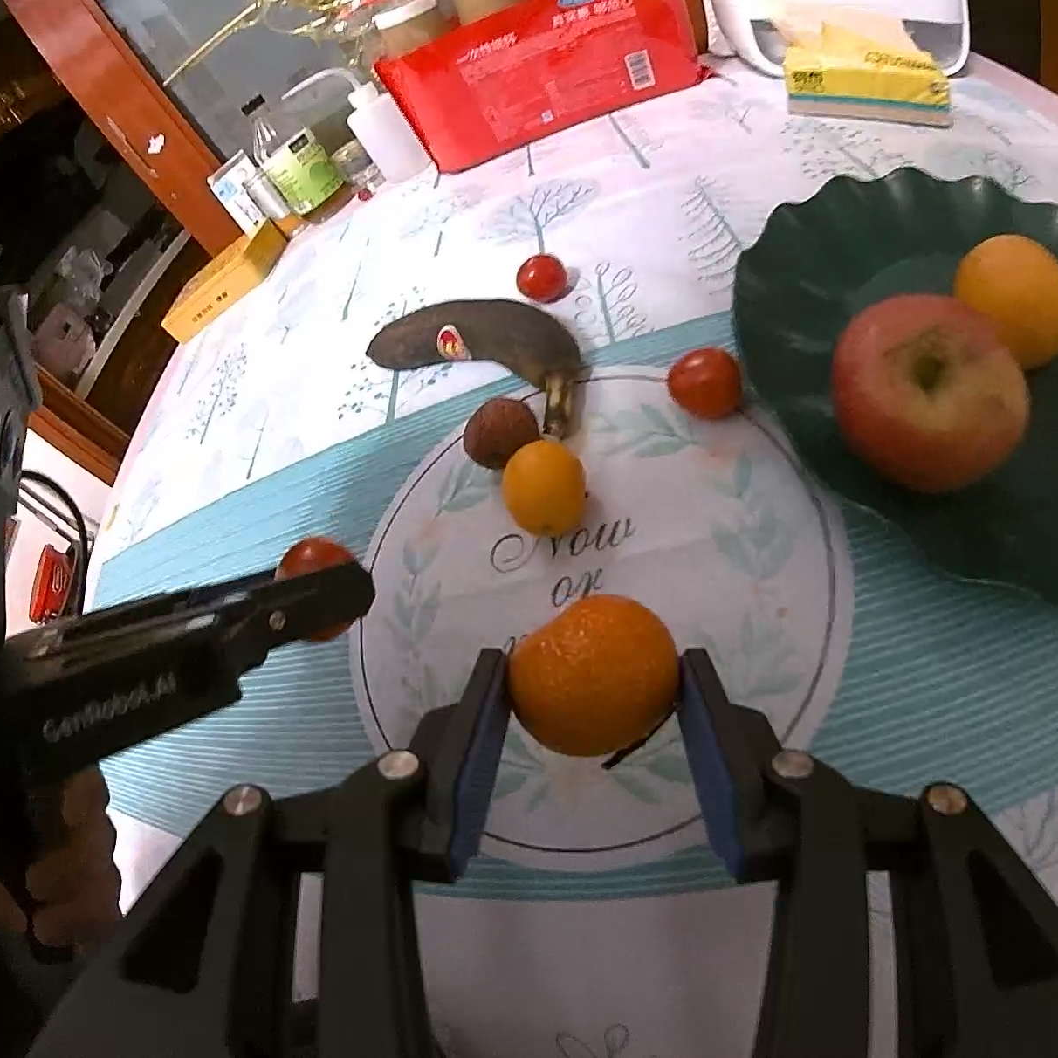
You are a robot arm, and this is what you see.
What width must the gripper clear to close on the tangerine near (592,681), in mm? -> 38 millimetres
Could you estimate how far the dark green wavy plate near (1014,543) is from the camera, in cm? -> 13.3 centimetres
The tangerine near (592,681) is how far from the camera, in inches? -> 4.1 inches
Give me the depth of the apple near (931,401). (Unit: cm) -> 12.4 centimetres
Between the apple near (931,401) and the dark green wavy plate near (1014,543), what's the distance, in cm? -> 5.9 centimetres
